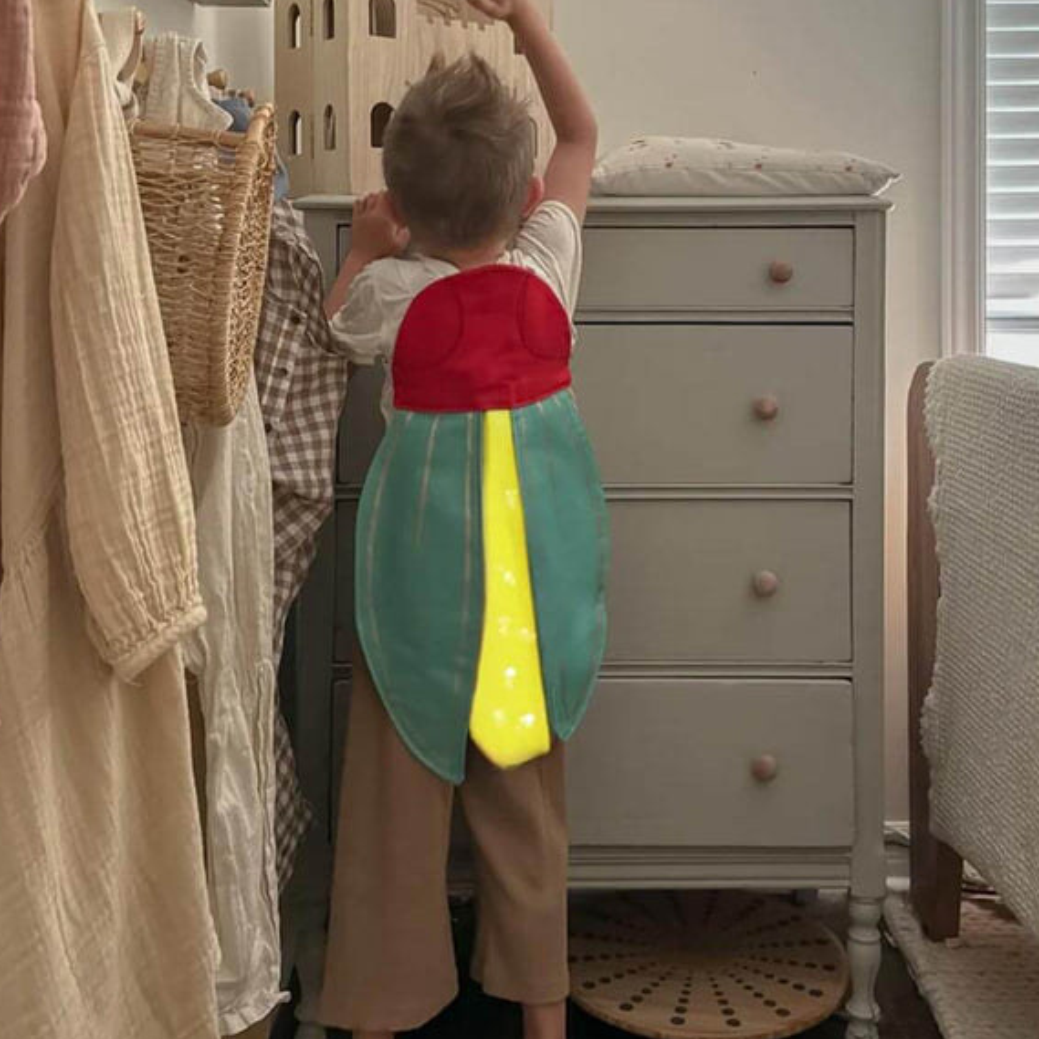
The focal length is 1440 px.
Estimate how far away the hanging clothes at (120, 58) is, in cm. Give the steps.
Opposite edges: (105, 10), (130, 123)
Actual span ≈ 9.6 cm
Apparent span = √((130 − 105)² + (123 − 10)²) = 116 px
Depth = focal length × actual span ÷ apparent span = 1440 × 9.6 ÷ 116 = 119.2 cm
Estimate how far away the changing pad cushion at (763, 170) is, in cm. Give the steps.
Opposite edges: (593, 170), (896, 172)
Actual span ≈ 38.3 cm
Apparent span = √((896 − 593)² + (172 − 170)²) = 303 px
Depth = focal length × actual span ÷ apparent span = 1440 × 38.3 ÷ 303 = 182.0 cm
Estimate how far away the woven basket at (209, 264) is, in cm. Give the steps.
Opposite edges: (191, 129), (230, 423)
Actual span ≈ 23.5 cm
Apparent span = √((230 − 191)² + (423 − 129)²) = 297 px
Depth = focal length × actual span ÷ apparent span = 1440 × 23.5 ÷ 297 = 113.9 cm
